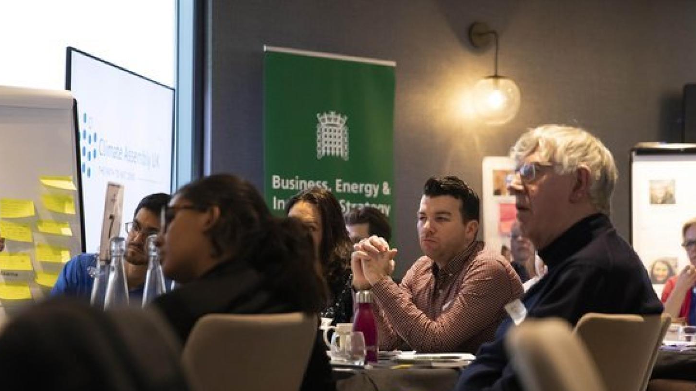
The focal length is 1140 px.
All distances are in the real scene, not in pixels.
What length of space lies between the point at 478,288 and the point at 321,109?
11.6 feet

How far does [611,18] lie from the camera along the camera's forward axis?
28.2 ft

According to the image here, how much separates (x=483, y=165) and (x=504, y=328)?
5227mm

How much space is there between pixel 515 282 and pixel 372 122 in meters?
3.59

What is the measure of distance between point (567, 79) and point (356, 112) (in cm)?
189

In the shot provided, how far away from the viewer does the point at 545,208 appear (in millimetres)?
3022

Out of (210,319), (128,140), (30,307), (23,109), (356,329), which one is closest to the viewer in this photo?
(30,307)

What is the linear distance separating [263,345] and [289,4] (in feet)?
17.6

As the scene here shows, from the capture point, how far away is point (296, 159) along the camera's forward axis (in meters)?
7.14

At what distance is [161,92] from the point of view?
6.95 meters

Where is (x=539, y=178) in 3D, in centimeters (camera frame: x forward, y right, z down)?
(306, 52, -5)

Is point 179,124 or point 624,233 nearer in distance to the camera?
point 179,124

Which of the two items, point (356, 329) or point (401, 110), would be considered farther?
point (401, 110)

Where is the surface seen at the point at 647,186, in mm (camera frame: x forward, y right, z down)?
(8018, 2108, -66)

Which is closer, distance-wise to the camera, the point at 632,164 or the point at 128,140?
the point at 128,140

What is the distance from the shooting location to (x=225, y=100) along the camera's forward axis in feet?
23.6

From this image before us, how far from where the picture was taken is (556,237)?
9.78ft

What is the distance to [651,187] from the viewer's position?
26.3 feet

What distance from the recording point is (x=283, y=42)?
24.2 feet

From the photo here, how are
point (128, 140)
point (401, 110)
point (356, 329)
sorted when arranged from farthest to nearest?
point (401, 110) > point (128, 140) > point (356, 329)

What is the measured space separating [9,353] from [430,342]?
10.5 ft

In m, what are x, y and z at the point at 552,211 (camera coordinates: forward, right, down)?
(3.01, 0.54, 0.04)

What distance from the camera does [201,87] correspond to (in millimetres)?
7239
